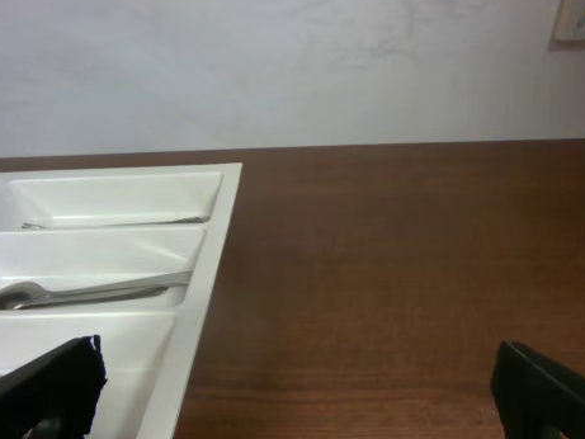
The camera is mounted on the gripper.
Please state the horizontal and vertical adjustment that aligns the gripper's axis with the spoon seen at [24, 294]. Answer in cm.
To line the gripper up with the spoon seen at [24, 294] in its own frame, it should move 23.9 cm to the left and 14.8 cm down.
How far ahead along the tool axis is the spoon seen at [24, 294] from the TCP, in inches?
I'd say 8.8 in.
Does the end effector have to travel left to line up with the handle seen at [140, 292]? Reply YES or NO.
YES
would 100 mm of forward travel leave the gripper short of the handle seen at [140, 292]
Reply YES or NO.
YES
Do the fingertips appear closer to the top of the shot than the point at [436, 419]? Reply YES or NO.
YES.
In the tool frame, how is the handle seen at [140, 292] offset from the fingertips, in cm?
Shift 14.2 cm to the left, 15.5 cm down and 23.8 cm forward.
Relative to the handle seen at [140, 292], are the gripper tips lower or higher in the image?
The gripper tips are lower in the image.
